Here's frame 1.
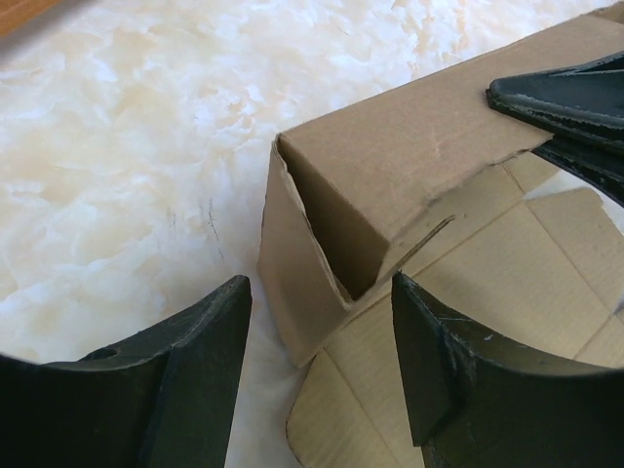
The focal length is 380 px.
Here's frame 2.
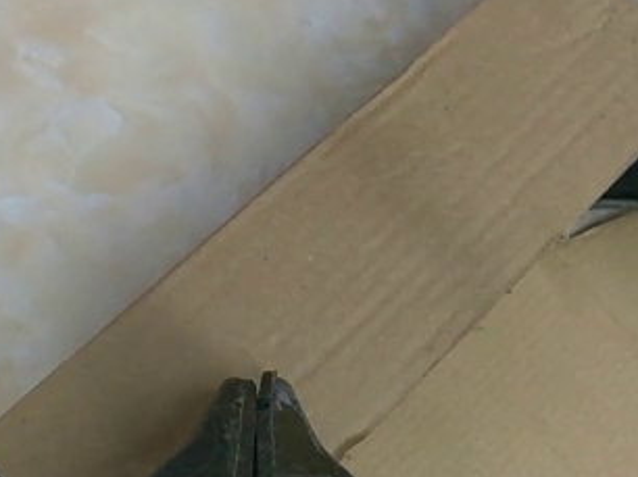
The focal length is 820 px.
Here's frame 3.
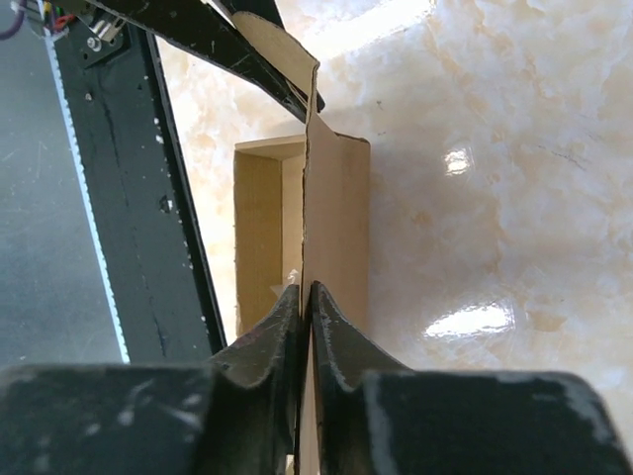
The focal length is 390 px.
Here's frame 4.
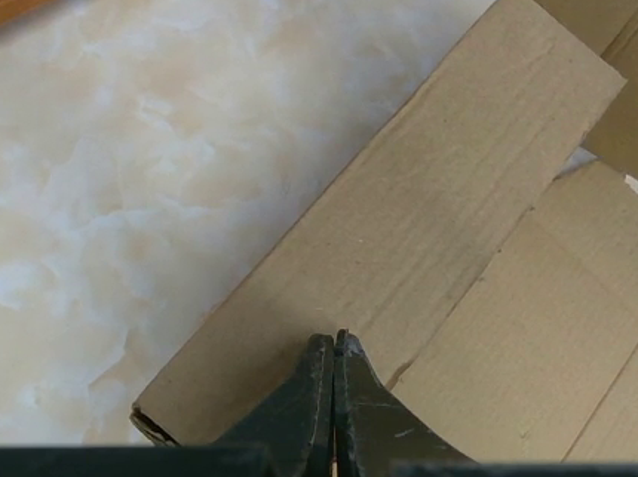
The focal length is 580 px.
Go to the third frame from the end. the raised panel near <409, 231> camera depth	16.6cm
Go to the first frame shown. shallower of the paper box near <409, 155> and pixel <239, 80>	the paper box near <409, 155>
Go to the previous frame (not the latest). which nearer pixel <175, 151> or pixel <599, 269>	pixel <599, 269>
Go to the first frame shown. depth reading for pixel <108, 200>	18.2cm
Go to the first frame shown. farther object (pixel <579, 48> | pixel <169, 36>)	pixel <169, 36>
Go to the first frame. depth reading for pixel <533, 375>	4.8cm
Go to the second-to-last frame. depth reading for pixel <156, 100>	38.4cm
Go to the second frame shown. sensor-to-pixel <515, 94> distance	18.4cm
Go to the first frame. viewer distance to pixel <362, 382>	18.1cm
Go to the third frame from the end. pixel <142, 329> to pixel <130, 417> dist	1.6cm
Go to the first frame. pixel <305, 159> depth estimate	10.6cm
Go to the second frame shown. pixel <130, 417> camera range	14.0cm
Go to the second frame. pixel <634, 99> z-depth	18.9cm
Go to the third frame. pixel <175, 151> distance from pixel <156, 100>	5.4cm
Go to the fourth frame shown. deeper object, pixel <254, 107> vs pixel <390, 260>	pixel <254, 107>
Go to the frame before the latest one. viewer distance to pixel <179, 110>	37.5cm
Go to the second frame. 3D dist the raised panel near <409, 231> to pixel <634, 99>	6.4cm
